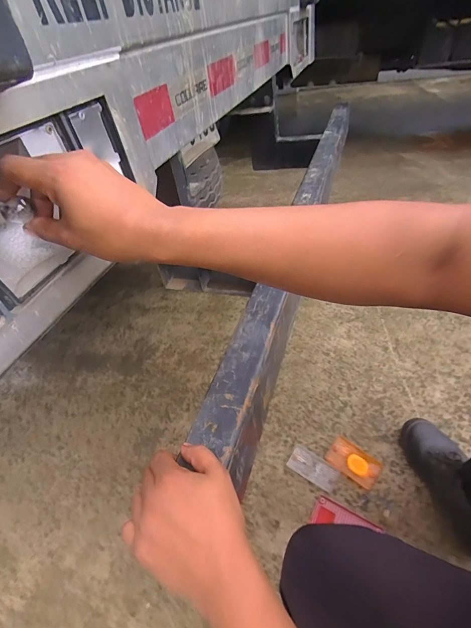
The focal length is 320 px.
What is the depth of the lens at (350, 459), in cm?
82.6
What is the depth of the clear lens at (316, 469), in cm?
82.7
